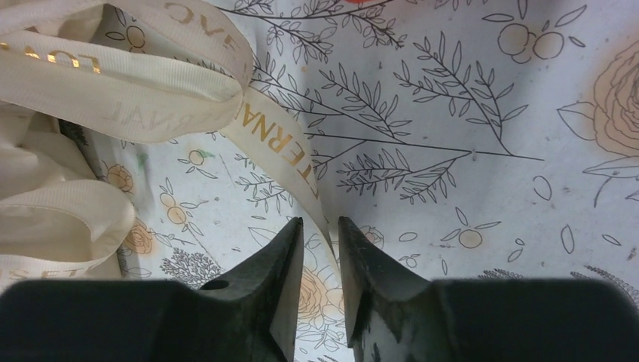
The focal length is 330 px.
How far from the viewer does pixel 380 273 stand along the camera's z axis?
82 mm

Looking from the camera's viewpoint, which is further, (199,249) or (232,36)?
(199,249)

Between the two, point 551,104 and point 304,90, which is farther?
point 304,90

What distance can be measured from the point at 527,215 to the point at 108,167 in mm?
209

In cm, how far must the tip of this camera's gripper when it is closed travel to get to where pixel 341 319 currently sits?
6.4

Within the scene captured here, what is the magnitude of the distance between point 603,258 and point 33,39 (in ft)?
0.750

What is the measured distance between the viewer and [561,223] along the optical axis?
0.123 meters

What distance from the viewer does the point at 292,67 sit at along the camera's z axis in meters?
0.128

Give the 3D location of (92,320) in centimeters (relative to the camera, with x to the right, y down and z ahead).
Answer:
(-2.2, 1.3, 3.1)

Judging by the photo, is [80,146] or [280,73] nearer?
[280,73]

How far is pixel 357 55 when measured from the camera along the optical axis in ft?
0.392

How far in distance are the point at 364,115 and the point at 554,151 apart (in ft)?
0.225

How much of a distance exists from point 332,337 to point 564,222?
0.427ft

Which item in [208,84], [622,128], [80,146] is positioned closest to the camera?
[622,128]

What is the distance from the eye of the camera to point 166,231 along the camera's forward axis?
0.190 meters

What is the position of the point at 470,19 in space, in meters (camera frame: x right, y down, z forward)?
(0.048, -0.054, 0.105)

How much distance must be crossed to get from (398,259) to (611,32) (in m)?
0.110

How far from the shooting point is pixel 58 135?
6.38 inches

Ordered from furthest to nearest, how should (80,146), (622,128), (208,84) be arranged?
(80,146), (208,84), (622,128)

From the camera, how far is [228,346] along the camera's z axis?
0.045 metres

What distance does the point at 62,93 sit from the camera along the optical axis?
0.122m

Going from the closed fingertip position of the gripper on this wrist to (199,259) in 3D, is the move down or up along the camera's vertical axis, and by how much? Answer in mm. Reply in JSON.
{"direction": "down", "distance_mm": 26}

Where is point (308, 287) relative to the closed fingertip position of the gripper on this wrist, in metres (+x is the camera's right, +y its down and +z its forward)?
(-0.007, 0.037, 0.026)

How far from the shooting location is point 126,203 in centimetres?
16.5

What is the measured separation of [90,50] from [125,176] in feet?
0.249

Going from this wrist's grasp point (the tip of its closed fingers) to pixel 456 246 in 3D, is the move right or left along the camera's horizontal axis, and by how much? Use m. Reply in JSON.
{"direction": "right", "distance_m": 0.059}

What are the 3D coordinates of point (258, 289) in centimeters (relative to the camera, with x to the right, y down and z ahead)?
(-1.4, 2.2, 7.0)
